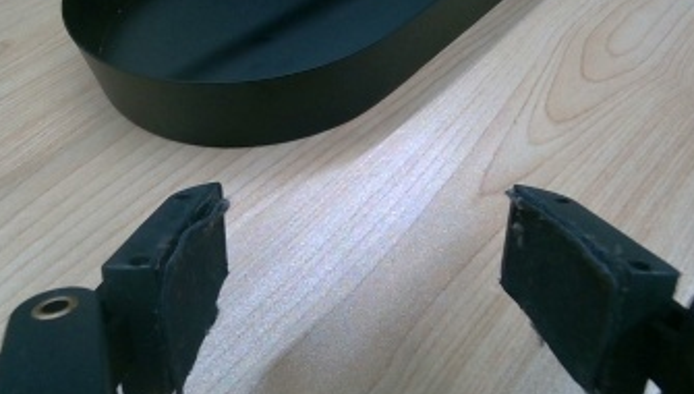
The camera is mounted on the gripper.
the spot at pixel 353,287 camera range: 13 centimetres
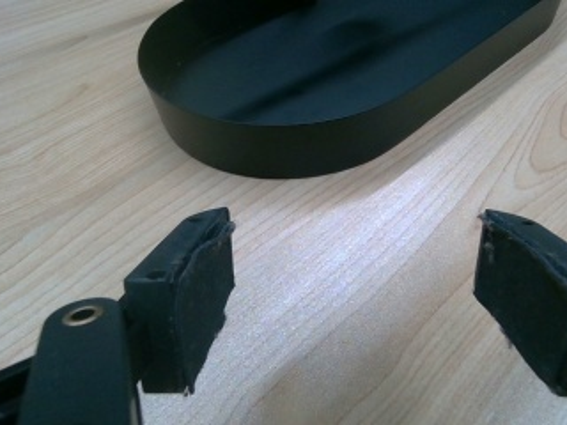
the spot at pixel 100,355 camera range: 6 centimetres
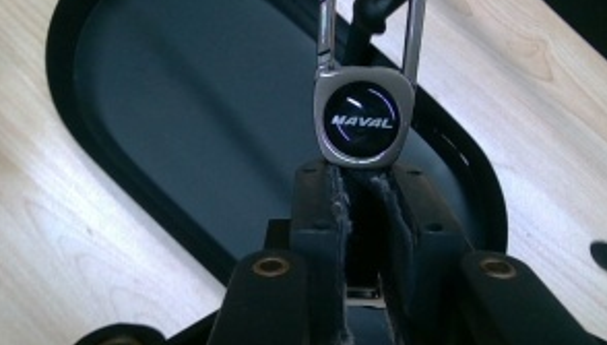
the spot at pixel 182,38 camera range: 28 centimetres
